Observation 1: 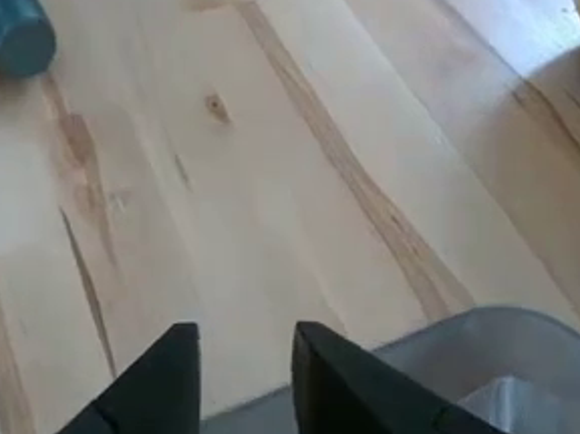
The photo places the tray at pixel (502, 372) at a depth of 17.8 centimetres.
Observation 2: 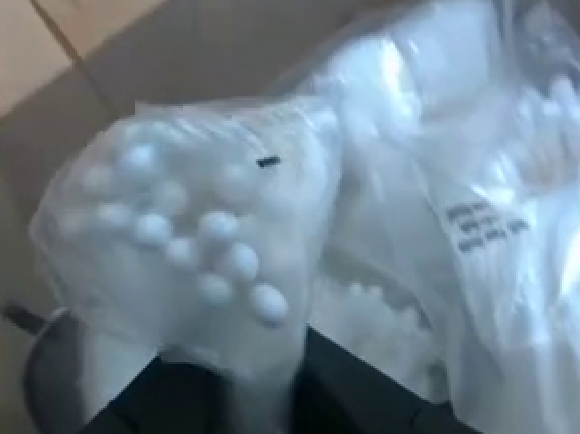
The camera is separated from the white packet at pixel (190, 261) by 9.2 centimetres.
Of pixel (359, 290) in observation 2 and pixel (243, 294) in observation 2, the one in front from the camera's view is pixel (243, 294) in observation 2.
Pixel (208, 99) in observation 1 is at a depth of 31.7 centimetres.
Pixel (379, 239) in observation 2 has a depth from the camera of 14.2 centimetres.
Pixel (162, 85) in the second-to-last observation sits 31.9 centimetres from the camera.
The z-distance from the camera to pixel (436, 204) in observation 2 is 13.7 centimetres.
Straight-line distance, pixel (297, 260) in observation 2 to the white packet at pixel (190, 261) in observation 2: 1.6 centimetres.
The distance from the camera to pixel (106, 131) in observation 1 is 29.9 centimetres.
